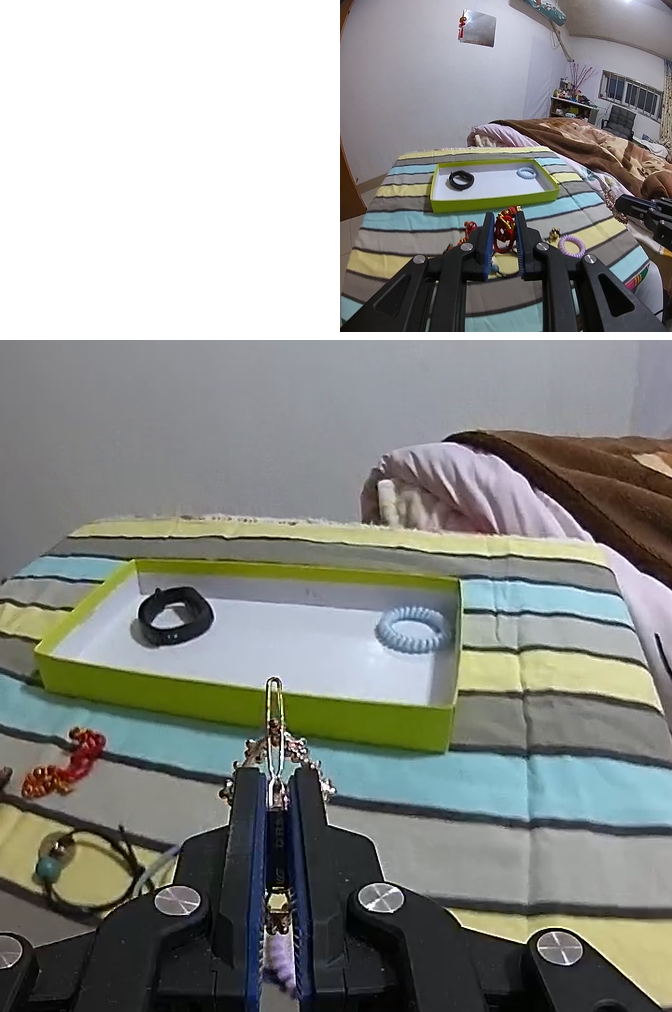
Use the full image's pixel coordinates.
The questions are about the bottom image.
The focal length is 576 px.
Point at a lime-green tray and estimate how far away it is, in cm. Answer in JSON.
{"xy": [238, 702], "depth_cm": 33.4}
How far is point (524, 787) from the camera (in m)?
0.281
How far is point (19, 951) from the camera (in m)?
0.061
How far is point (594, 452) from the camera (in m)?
0.710
